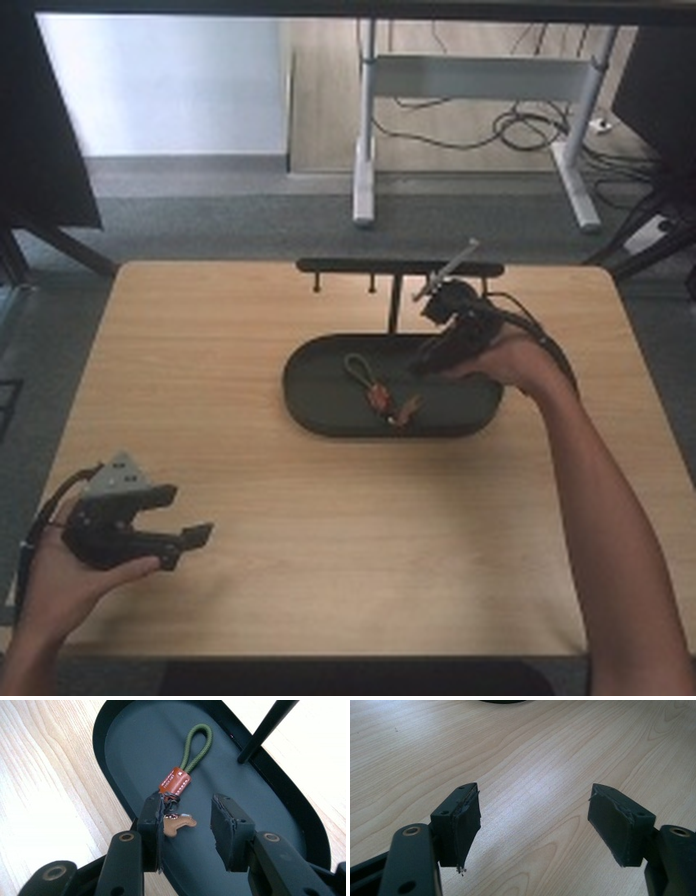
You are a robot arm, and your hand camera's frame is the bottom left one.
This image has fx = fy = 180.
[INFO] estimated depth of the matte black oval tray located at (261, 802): 20 cm
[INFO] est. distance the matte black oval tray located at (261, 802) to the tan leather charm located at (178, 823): 10 cm
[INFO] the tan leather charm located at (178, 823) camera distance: 19 cm
